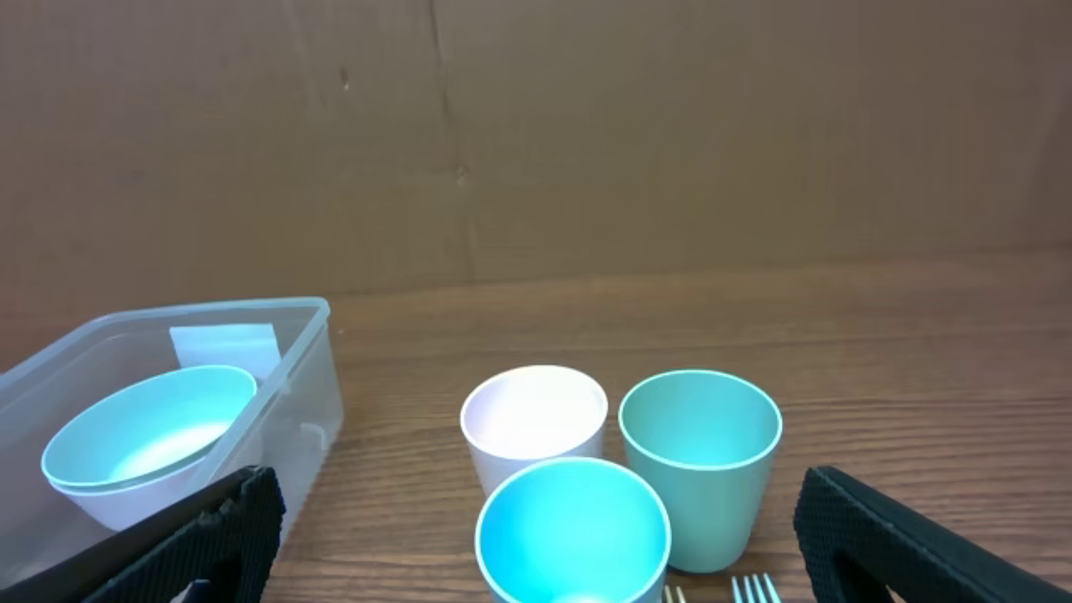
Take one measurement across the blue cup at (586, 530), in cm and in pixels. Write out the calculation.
Actual span ≈ 7.6 cm
Edge pixels: (476, 530), (669, 530)
Span in the image = 669 - 476 = 193 px
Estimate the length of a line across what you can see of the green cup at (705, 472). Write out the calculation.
Actual span ≈ 6.5 cm
Edge pixels: (625, 448), (763, 489)
Span in the image = √((763 - 625)² + (489 - 448)²) = 144 px
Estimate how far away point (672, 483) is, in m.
0.244
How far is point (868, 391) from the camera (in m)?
0.400
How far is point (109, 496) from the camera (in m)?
0.298
